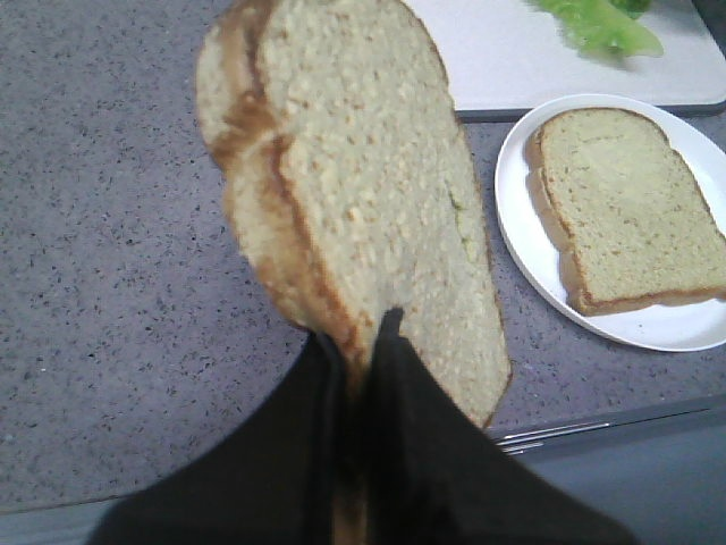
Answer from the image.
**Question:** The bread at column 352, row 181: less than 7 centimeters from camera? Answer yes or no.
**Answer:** No

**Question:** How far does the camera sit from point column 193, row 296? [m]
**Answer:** 0.299 meters

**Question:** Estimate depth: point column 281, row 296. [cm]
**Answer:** 10.9 centimeters

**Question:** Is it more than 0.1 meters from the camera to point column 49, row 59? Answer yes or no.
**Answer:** Yes

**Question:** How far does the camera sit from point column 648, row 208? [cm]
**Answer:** 34.5 centimeters

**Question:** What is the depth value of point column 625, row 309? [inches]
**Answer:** 12.8 inches

